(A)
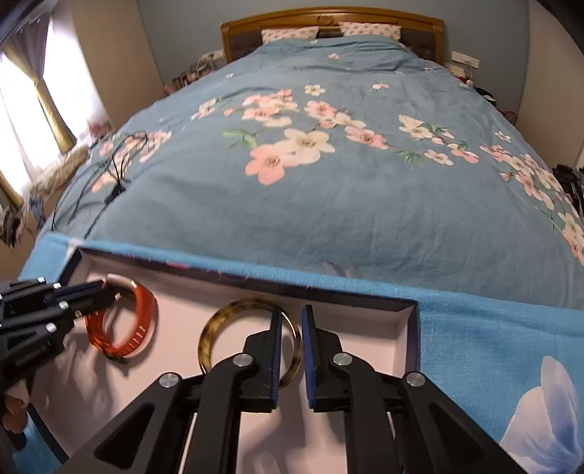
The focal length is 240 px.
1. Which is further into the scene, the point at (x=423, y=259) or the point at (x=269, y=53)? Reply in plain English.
Between the point at (x=423, y=259) and the point at (x=269, y=53), the object deeper in the scene is the point at (x=269, y=53).
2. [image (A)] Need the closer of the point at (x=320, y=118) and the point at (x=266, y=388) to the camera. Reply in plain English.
From the camera's viewpoint, the closer of the point at (x=320, y=118) and the point at (x=266, y=388) is the point at (x=266, y=388).
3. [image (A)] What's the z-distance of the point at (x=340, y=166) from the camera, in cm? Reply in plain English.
The point at (x=340, y=166) sits 32.8 centimeters from the camera.
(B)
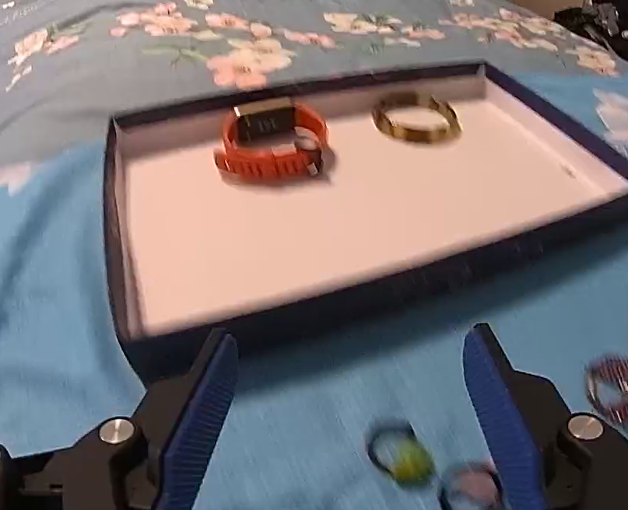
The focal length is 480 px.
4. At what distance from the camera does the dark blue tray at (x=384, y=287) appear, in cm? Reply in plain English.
Seen from the camera, the dark blue tray at (x=384, y=287) lies at a depth of 19.1 centimeters.
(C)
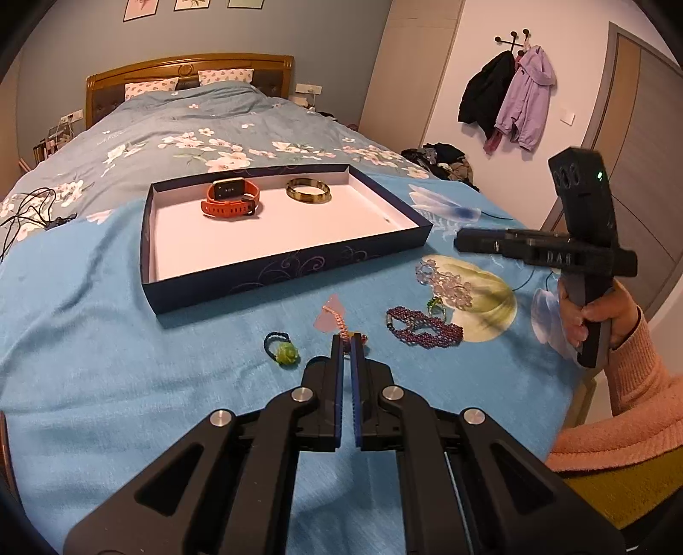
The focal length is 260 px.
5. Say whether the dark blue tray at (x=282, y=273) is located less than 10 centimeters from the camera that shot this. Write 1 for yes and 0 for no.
0
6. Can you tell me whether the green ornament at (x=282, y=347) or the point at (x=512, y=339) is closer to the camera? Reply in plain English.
Of the green ornament at (x=282, y=347) and the point at (x=512, y=339), the shallower in depth is the green ornament at (x=282, y=347).
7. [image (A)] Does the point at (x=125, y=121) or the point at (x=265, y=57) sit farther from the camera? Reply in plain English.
As for the point at (x=125, y=121) and the point at (x=265, y=57), the farther away is the point at (x=125, y=121).
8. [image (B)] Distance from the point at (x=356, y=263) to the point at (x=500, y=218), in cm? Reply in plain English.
A string stretched from the point at (x=500, y=218) to the point at (x=356, y=263) would measure 9.1 centimeters.
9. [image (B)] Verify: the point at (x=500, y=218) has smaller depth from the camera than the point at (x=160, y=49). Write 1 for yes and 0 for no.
1
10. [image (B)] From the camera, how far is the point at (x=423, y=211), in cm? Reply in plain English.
The estimated depth of the point at (x=423, y=211) from the camera is 26.0 centimeters.
